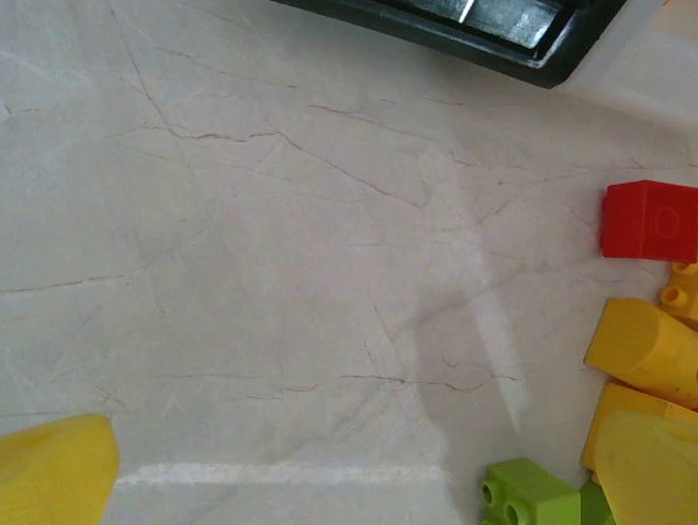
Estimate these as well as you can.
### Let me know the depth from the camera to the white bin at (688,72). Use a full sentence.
The z-distance from the camera to the white bin at (688,72) is 17.0 cm.

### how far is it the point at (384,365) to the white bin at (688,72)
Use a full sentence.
Taking depth into account, the point at (384,365) and the white bin at (688,72) are 15.4 cm apart.

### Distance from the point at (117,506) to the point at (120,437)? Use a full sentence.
The distance from the point at (120,437) to the point at (117,506) is 2.3 cm.

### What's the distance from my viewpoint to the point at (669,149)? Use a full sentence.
The point at (669,149) has a depth from the camera of 22.3 cm.

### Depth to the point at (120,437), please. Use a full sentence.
The depth of the point at (120,437) is 15.6 cm.

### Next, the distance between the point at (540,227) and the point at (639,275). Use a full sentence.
A string stretched from the point at (540,227) to the point at (639,275) would measure 6.0 cm.

